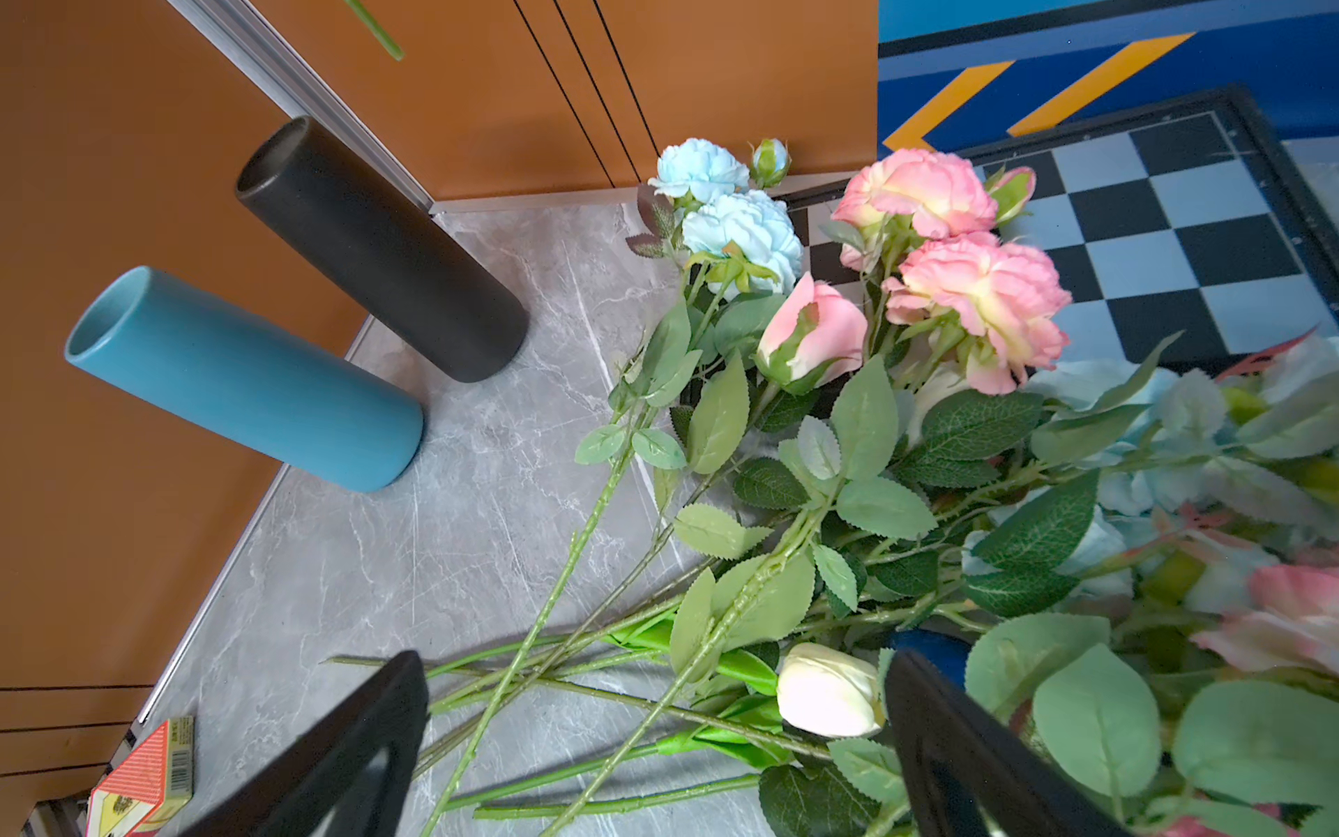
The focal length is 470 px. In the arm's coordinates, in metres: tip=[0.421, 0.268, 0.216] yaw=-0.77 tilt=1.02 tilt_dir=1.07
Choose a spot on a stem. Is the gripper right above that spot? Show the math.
Stem: at (518, 812)
Going straight down, the gripper lands at: (782, 683)
Gap right in the picture ~ -0.172 m
Gap up in the picture ~ -0.065 m
Picture right, in the arm's axes = (cos(yaw), sin(yaw)) = (cos(-0.77), sin(-0.77)) = (0.718, -0.696)
Picture up, in the arm's axes = (-sin(yaw), cos(yaw)) = (0.696, 0.718)
Move = gap right * picture right + gap up * picture up = -0.172 * (0.718, -0.696) + (-0.065) * (0.696, 0.718) = (-0.169, 0.073) m
New position = tip + move = (0.421, 0.268) + (-0.169, 0.073) = (0.252, 0.341) m
Length of the move = sqrt((-0.169)**2 + 0.073**2) = 0.184 m
Lined up (within 0.02 m)? 0.184 >= 0.02, so no
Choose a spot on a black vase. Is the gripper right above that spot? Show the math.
Black vase: at (309, 187)
Going straight down, the gripper lands at: (782, 683)
Gap right in the picture ~ -0.239 m
Gap up in the picture ~ 0.252 m
Picture right, in the arm's axes = (cos(yaw), sin(yaw)) = (cos(-0.77), sin(-0.77)) = (0.718, -0.696)
Picture up, in the arm's axes = (-sin(yaw), cos(yaw)) = (0.696, 0.718)
Move = gap right * picture right + gap up * picture up = -0.239 * (0.718, -0.696) + 0.252 * (0.696, 0.718) = (0.004, 0.347) m
New position = tip + move = (0.421, 0.268) + (0.004, 0.347) = (0.425, 0.615) m
Length of the move = sqrt(0.004**2 + 0.347**2) = 0.347 m
Lined up (within 0.02 m)? 0.347 >= 0.02, so no
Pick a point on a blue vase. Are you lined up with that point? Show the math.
Blue vase: at (160, 338)
Going straight down, the gripper lands at: (782, 683)
Gap right in the picture ~ -0.333 m
Gap up in the picture ~ 0.170 m
Picture right, in the arm's axes = (cos(yaw), sin(yaw)) = (cos(-0.77), sin(-0.77)) = (0.718, -0.696)
Picture up, in the arm's axes = (-sin(yaw), cos(yaw)) = (0.696, 0.718)
Move = gap right * picture right + gap up * picture up = -0.333 * (0.718, -0.696) + 0.170 * (0.696, 0.718) = (-0.121, 0.354) m
New position = tip + move = (0.421, 0.268) + (-0.121, 0.354) = (0.300, 0.622) m
Length of the move = sqrt((-0.121)**2 + 0.354**2) = 0.374 m
Lined up (within 0.02 m)? 0.374 >= 0.02, so no
